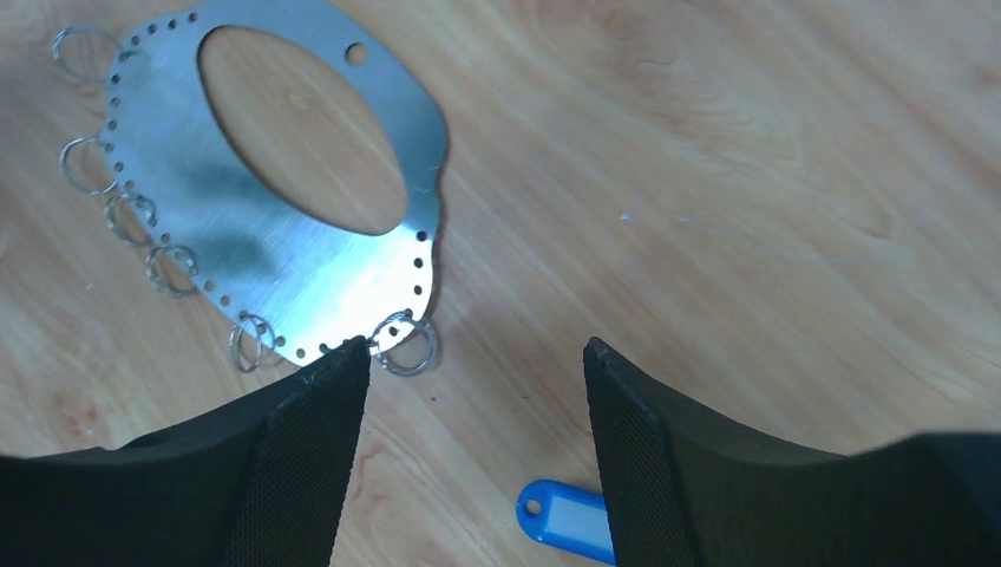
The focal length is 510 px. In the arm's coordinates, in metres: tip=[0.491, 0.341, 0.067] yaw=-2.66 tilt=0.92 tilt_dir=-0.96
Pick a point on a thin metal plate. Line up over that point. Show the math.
Thin metal plate: at (321, 278)
Where the gripper would land: (496, 338)
Offset right in the picture: about -0.068 m
Offset up in the picture: about 0.022 m
Picture right, in the arm's axes = (cos(yaw), sin(yaw)) = (cos(-2.66), sin(-2.66)) = (-0.886, -0.463)
Picture up, in the arm's axes = (-sin(yaw), cos(yaw)) = (0.463, -0.886)
Move = offset right * picture right + offset up * picture up = -0.068 * (-0.886, -0.463) + 0.022 * (0.463, -0.886) = (0.070, 0.012) m
New position = tip + move = (0.491, 0.341) + (0.070, 0.012) = (0.561, 0.353) m
Length of the move = sqrt(0.070^2 + 0.012^2) = 0.071 m
Lined up already (within 0.02 m)? 0.071 >= 0.02, so no
